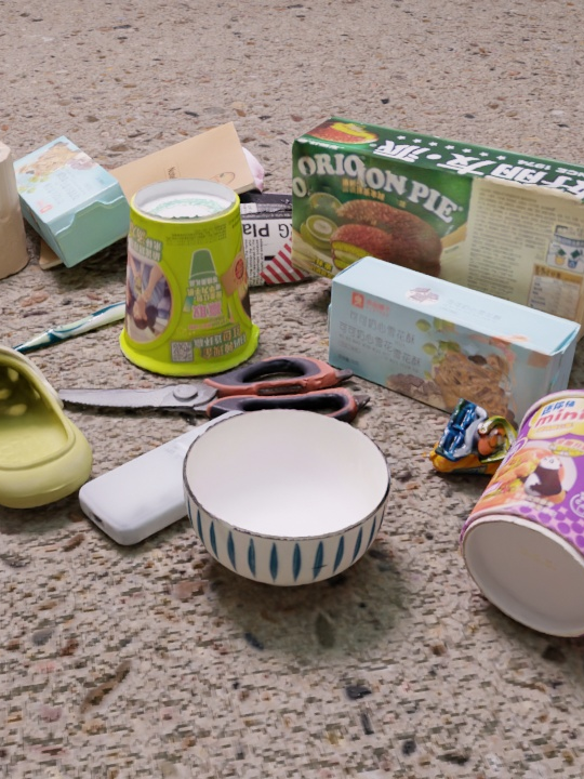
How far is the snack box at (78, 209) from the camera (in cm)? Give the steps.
Opposite edges: (41, 147), (100, 251)
Real size parallel to the image plane: about 11.0 cm
Size in pixels = sqrt((100 - 41)^2 + (251 - 147)^2) = 120 px
Focal length: about 990 px
Distance = focal length * real size / size in pixels = 990 * 11.0 / 120 = 90.8 cm
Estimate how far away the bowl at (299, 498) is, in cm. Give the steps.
Opposite edges: (184, 486), (390, 486)
Real size parallel to the image plane: about 11.9 cm
Size in pixels = 390 - 184 = 206 px
Distance = focal length * real size / size in pixels = 990 * 11.9 / 206 = 57.2 cm
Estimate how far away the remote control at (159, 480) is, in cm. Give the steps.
Opposite edges: (78, 493), (239, 412)
Real size parallel to the image plane: about 11.5 cm
Size in pixels = sqrt((239 - 78)^2 + (493 - 412)^2) = 180 px
Distance = focal length * real size / size in pixels = 990 * 11.5 / 180 = 63.2 cm
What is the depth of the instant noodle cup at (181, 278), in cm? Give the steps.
Opposite edges: (189, 178), (189, 376)
Real size parallel to the image plane: about 15.1 cm
Size in pixels = 376 - 178 = 198 px
Distance = focal length * real size / size in pixels = 990 * 15.1 / 198 = 75.5 cm
